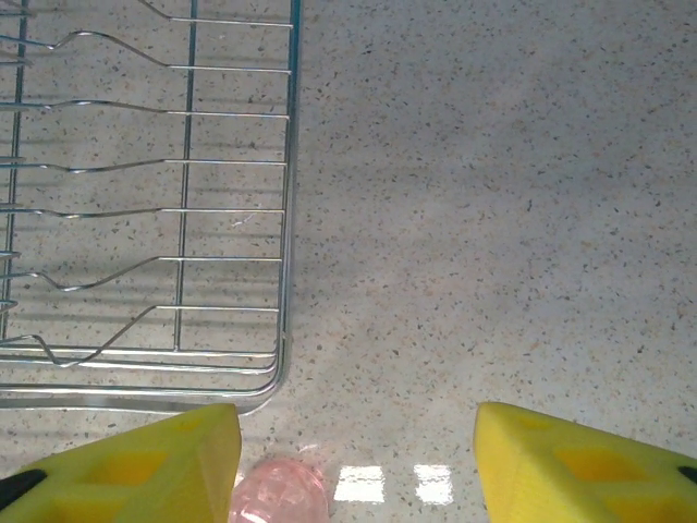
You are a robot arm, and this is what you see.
Q: Give me the depth of the desk seen at (491, 218).
A: I'd say 11 in.
Q: What depth does the camera see the point at (252, 99) at?
A: The camera is 11 in from the point at (252, 99).
Q: need distance the point at (588, 208) to the point at (7, 408)
A: That's roughly 16 in.
Q: what is distance of the point at (86, 318) to the camera
A: It's roughly 11 in from the lens.
Q: What distance is the point at (7, 408) from the camera at?
A: I'd estimate 11 in.
Q: Estimate the camera's range to the point at (588, 208).
A: That's 11 in.
